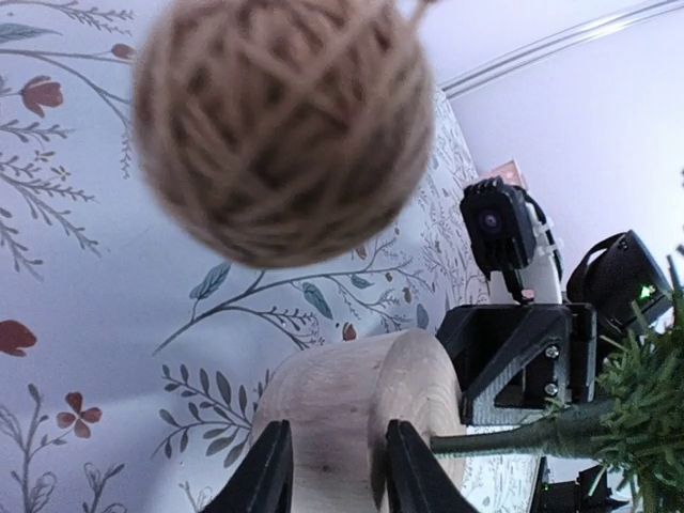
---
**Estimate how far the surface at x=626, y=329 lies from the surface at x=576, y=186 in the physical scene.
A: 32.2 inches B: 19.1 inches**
B

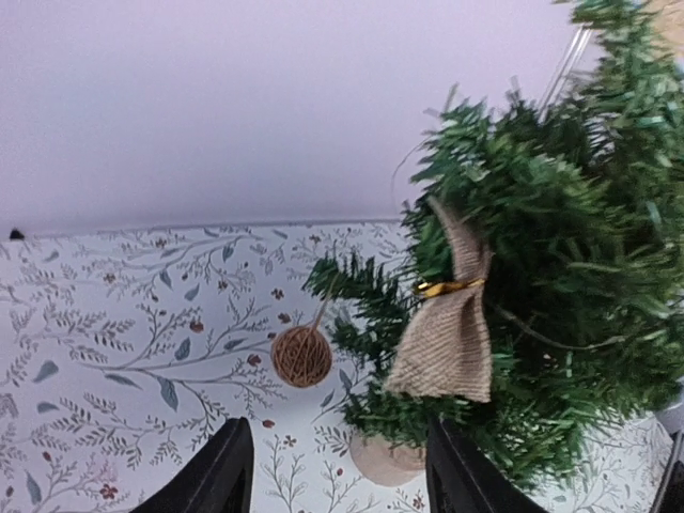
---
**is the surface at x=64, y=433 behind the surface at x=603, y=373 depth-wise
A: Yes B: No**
A

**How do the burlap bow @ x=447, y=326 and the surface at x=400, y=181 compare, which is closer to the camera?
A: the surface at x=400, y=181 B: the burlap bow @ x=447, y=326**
B

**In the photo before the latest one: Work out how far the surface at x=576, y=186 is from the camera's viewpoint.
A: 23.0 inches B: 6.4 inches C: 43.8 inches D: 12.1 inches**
A

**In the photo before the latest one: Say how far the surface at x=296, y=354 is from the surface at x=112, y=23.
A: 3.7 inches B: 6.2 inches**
B

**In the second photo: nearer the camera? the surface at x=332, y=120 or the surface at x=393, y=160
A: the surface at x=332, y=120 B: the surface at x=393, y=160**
A

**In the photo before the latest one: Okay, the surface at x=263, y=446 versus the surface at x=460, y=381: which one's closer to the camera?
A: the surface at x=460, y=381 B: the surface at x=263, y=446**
B

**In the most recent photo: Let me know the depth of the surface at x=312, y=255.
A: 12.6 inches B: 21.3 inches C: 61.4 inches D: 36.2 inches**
B

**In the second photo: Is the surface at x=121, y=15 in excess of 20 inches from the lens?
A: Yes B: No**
B

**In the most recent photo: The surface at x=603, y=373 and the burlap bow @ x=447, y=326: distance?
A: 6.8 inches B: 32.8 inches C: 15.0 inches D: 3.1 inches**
D

